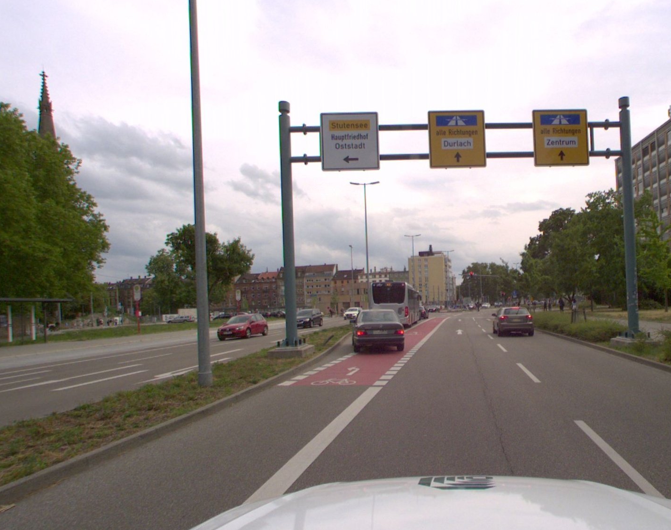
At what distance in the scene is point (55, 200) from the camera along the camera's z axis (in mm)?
47341

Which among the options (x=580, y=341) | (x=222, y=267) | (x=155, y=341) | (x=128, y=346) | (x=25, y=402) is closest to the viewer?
(x=25, y=402)

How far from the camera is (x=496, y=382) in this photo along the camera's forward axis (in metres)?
8.31

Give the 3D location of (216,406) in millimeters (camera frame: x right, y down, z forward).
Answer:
(-1650, 2087, 7242)

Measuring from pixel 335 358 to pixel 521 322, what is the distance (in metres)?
10.4

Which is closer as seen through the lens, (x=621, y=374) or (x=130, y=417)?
(x=130, y=417)

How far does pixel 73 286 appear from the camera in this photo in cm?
5580

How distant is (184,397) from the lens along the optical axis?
8.21 meters

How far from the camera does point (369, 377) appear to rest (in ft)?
32.0

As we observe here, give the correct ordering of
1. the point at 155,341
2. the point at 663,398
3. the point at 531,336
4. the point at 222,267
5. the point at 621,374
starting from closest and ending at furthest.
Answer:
1. the point at 663,398
2. the point at 621,374
3. the point at 531,336
4. the point at 155,341
5. the point at 222,267

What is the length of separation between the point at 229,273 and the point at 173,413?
170ft

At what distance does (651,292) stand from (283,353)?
50.1 meters

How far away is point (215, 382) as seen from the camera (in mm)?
9340

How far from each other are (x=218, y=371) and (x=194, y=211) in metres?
3.72

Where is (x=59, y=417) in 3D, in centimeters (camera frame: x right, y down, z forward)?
(-362, 210, 724)

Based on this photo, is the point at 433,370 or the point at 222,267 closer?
the point at 433,370

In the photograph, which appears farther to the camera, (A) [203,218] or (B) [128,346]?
(B) [128,346]

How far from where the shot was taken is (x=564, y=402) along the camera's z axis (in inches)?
239

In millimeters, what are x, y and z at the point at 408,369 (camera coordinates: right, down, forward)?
(1792, 2477, 10808)

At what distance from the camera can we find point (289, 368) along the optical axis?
35.8 ft

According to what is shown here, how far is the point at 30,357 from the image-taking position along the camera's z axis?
24.6 m

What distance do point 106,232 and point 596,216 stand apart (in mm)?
47568

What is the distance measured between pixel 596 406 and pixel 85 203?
5359cm
